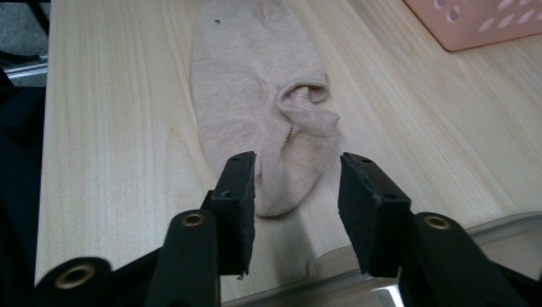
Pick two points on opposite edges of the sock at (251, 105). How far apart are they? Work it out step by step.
Physical size ~ 8.3 cm
Opposite edges: (196, 116), (328, 92)
Size in pixels = sqrt((328 - 196)**2 + (116 - 92)**2) = 134 px
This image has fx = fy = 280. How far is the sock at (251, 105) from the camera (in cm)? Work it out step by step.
Distance = focal length * physical size / size in pixels = 280 * 8.3 / 134 = 17.3 cm
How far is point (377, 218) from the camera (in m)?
0.068
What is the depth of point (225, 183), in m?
0.079
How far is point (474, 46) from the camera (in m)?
0.194
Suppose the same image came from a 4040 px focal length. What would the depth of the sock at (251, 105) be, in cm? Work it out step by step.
Distance = focal length * physical size / size in pixels = 4040 * 8.3 / 134 = 250.2 cm
